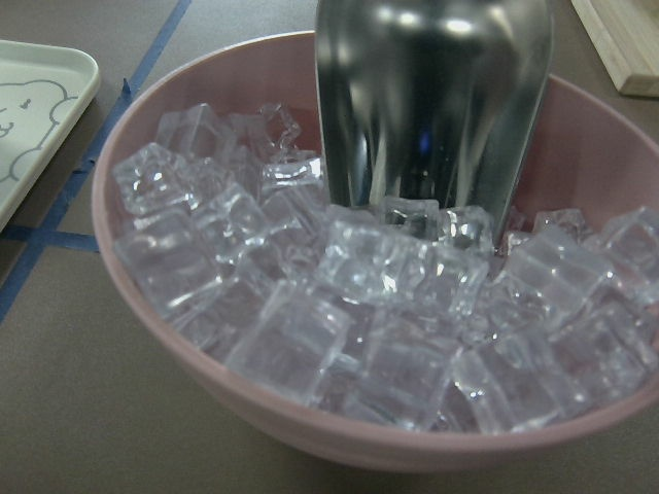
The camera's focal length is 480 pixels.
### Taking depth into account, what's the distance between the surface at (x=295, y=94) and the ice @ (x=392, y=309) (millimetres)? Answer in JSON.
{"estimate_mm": 126}

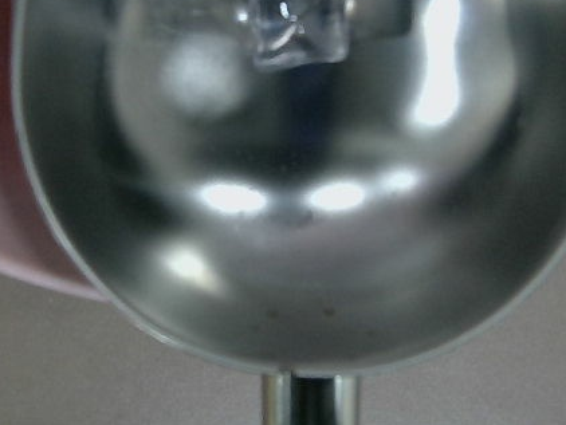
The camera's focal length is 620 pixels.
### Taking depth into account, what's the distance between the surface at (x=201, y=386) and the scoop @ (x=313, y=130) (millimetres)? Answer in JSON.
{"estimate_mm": 149}

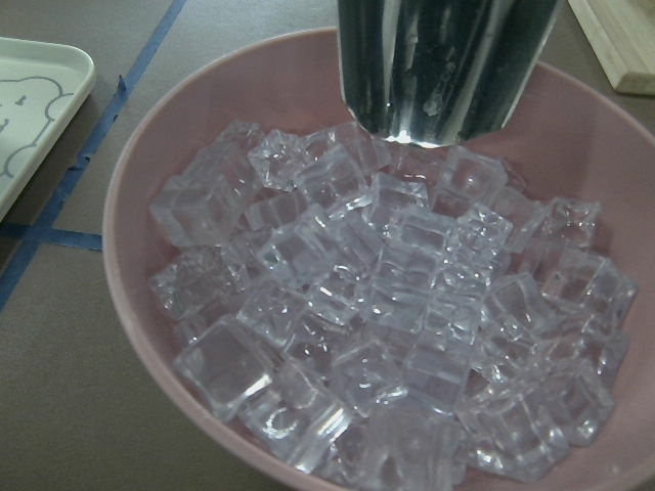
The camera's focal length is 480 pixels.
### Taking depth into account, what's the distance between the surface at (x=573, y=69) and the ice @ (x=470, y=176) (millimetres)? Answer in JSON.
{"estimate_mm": 232}

